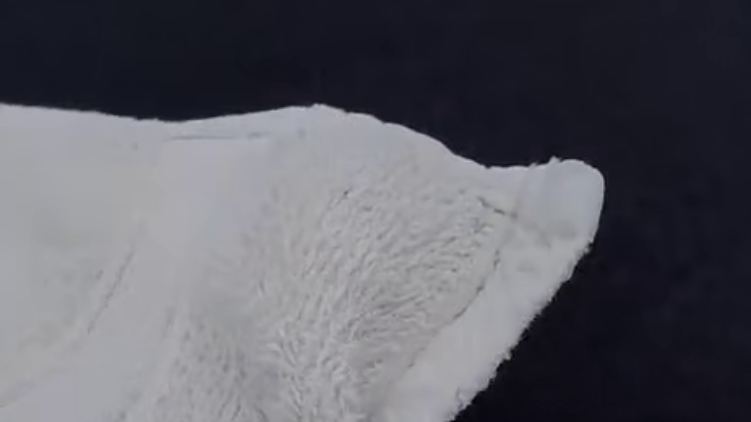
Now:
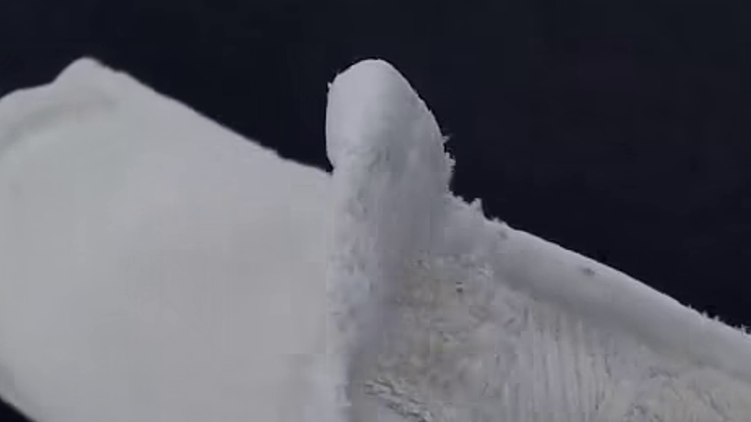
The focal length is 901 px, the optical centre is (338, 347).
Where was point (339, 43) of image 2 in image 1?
out of view
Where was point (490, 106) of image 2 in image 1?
out of view
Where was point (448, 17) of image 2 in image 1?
out of view
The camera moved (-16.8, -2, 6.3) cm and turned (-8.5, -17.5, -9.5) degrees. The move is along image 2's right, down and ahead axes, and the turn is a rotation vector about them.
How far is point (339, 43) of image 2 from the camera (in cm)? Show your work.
Match in image 1: out of view, so can't triangulate
Estimated depth ≈ 26.8 cm
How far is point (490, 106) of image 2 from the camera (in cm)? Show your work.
Match in image 1: out of view, so can't triangulate
Estimated depth ≈ 23.6 cm
